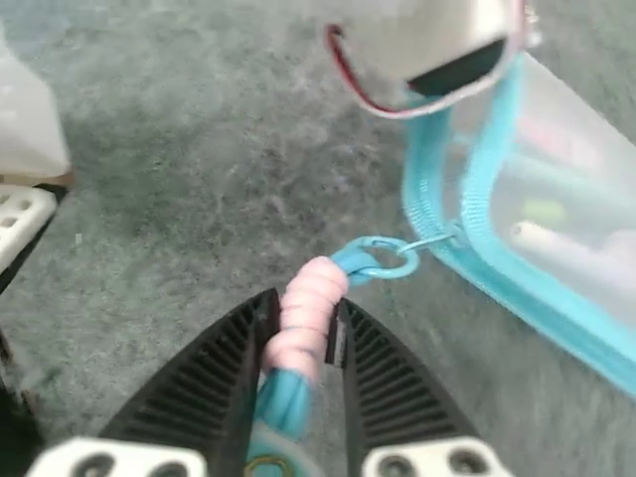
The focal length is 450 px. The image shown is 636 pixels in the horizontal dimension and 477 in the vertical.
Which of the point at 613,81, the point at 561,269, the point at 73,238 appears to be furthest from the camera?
the point at 613,81

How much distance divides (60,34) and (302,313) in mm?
199

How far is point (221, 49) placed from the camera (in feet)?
0.781

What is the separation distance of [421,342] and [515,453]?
0.269ft

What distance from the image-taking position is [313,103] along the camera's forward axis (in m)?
0.244

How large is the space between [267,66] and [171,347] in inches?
6.05

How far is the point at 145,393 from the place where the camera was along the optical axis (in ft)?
0.290

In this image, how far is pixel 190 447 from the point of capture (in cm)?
7.8

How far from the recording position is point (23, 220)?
0.656 ft

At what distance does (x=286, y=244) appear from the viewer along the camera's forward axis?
0.775ft

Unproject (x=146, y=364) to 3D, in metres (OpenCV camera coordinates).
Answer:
(-0.081, 0.064, 0.220)

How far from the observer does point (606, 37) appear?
31.1 centimetres

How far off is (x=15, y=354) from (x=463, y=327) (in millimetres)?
226

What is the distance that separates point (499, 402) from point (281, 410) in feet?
0.611

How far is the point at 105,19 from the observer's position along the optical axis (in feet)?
0.753

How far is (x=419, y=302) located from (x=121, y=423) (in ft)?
0.628

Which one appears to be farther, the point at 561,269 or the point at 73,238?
the point at 561,269

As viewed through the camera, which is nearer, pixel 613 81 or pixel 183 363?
pixel 183 363

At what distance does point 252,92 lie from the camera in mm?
239

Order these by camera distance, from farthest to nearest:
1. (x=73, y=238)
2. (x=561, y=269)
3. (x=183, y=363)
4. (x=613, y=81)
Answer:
(x=613, y=81) → (x=561, y=269) → (x=73, y=238) → (x=183, y=363)

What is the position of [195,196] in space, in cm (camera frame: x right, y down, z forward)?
(-6.0, -1.9, 23.0)

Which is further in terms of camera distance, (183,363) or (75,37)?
(75,37)

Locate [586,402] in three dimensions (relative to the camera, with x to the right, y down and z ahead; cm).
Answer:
(15.8, 9.8, 26.1)
